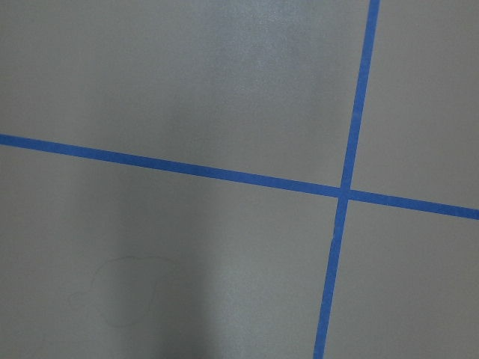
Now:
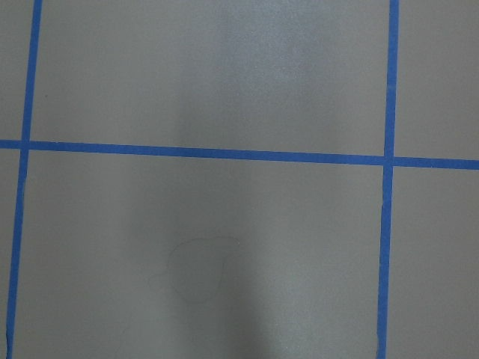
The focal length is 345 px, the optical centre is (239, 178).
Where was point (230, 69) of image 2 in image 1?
[185, 71]
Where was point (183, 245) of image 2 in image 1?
[112, 262]
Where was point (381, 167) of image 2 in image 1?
[336, 199]
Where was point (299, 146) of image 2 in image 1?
[251, 167]
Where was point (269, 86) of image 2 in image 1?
[227, 96]
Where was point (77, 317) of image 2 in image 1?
out of view
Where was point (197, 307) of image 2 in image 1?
[121, 332]
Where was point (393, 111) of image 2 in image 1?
[355, 140]
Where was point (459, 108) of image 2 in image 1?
[423, 145]
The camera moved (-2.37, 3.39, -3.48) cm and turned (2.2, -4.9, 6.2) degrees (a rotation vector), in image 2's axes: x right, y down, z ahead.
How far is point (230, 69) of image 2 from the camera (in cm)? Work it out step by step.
In image 1: (185, 71)
Lens distortion: small
With the camera's turn undone = (185, 71) rotated by (-2.2, 4.9, -6.2) degrees = (205, 91)
Parallax in x = 205 - 230 = -25 px
Pixels from centre = 205 - 239 = -34 px
Depth = (focal length · move right - pixels from centre · move ahead) / parallax = (345 · (-2.37) - (-34) · (-3.48)) / (-25) = (-817.65 - 118.32) / (-25) = -935.97 / (-25) = 37.4 cm
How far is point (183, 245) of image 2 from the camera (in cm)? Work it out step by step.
In image 1: (112, 262)
Lens distortion: small
With the camera's turn undone = (112, 262) rotated by (-2.2, 4.9, -6.2) degrees = (154, 285)
Parallax in y = 285 - 245 = 40 px
Pixels from centre = 285 - 178 = 107 px
Depth = (focal length · move down - pixels from centre · move ahead) / parallax = (345 · 3.39 - 107 · (-3.48)) / 40 = (1169.55 - (-372.36)) / 40 = 1541.91 / 40 = 38.5 cm
